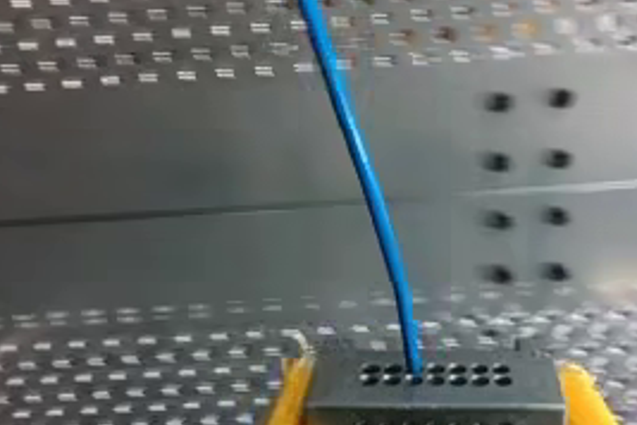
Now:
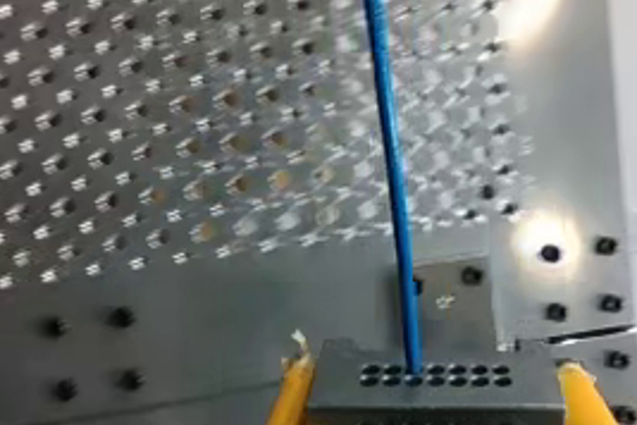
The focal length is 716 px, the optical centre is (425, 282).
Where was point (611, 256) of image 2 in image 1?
out of view
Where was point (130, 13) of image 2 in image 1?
out of view
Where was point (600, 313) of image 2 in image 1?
out of view
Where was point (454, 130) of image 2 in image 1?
out of view
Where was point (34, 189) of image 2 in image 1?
out of view
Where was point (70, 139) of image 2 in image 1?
out of view
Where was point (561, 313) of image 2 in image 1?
out of view
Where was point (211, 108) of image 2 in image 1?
out of view
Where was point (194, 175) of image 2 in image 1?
out of view
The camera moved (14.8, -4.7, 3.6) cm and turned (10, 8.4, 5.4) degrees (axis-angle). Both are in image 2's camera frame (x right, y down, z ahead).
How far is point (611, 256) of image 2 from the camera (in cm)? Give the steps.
Same point in image 1: out of view, so can't triangulate
Depth by eye: about 37.1 cm
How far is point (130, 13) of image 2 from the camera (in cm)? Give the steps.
Same point in image 1: out of view, so can't triangulate
Depth by eye: about 33.3 cm
